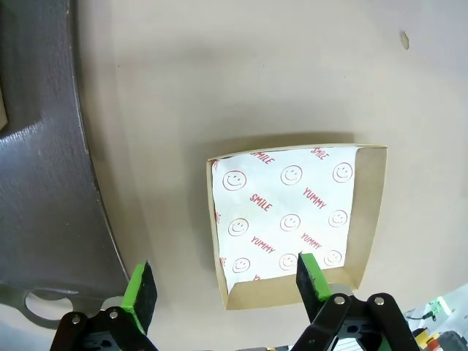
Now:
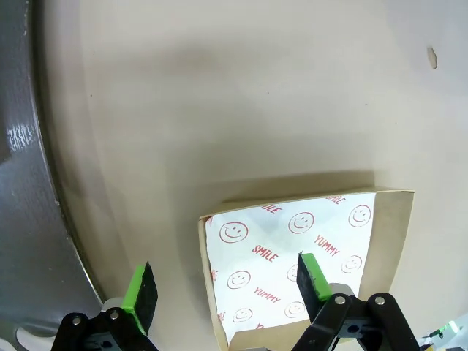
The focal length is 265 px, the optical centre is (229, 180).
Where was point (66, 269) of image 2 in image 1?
[84, 222]
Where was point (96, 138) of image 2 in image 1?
[121, 102]
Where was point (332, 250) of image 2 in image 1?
[319, 203]
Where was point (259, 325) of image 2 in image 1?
[256, 277]
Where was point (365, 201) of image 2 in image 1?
[347, 158]
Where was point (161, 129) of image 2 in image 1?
[176, 94]
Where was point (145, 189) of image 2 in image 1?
[161, 145]
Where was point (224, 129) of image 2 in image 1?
[227, 96]
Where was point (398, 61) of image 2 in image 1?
[373, 43]
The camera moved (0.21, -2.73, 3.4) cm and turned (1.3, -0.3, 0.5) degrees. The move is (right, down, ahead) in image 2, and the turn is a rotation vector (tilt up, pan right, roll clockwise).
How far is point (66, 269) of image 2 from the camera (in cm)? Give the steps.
Match in image 1: (84, 222)
Lens distortion: too large to triangulate
Depth by eye ≈ 17.7 cm
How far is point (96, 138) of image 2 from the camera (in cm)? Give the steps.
Match in image 1: (121, 102)
Lens distortion: too large to triangulate
Depth by eye ≈ 15.0 cm
